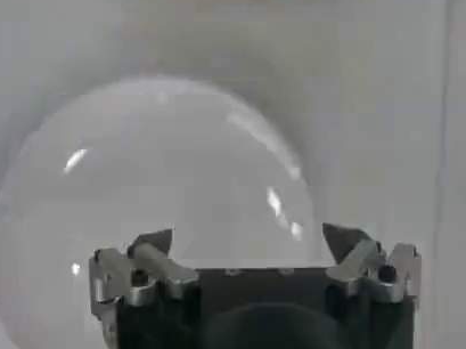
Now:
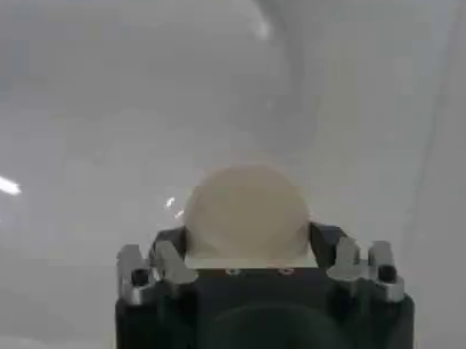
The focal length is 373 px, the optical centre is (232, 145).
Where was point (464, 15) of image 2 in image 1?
[446, 112]
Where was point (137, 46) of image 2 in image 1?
[191, 167]
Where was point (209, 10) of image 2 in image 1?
[241, 137]
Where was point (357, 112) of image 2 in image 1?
[366, 199]
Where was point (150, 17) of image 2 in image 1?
[200, 146]
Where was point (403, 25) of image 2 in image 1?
[396, 127]
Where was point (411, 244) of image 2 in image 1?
[436, 313]
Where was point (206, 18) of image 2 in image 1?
[240, 142]
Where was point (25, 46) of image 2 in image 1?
[115, 175]
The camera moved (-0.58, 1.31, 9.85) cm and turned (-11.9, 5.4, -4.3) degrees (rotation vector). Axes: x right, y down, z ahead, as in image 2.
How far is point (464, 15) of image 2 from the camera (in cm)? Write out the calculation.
In image 1: (446, 112)
Lens distortion: small
Corrected for the turn = (446, 112) rotated by (11.9, -5.4, 4.3) degrees = (413, 50)
Parallax in x = 413 − 464 = -51 px
Pixels from centre = 413 − 232 = 181 px
Depth = (focal length × move right − pixels from centre × move ahead) ÷ parallax = (373 × (-0.58) − 181 × 9.85) ÷ (-51) = (-216.34 − 1782.85) ÷ (-51) = -1999.19 ÷ (-51) = 39.2 cm
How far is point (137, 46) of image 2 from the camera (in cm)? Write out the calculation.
In image 1: (191, 167)
Lens distortion: small
Corrected for the turn = (191, 167) rotated by (11.9, -5.4, 4.3) degrees = (156, 84)
Parallax in y = 84 − 46 = 38 px
Pixels from centre = 84 − 145 = -61 px
Depth = (focal length × move down − pixels from centre × move ahead) ÷ parallax = (373 × 1.31 − (-61) × 9.85) ÷ 38 = (488.63 − (-600.85)) ÷ 38 = 1089.48 ÷ 38 = 28.7 cm
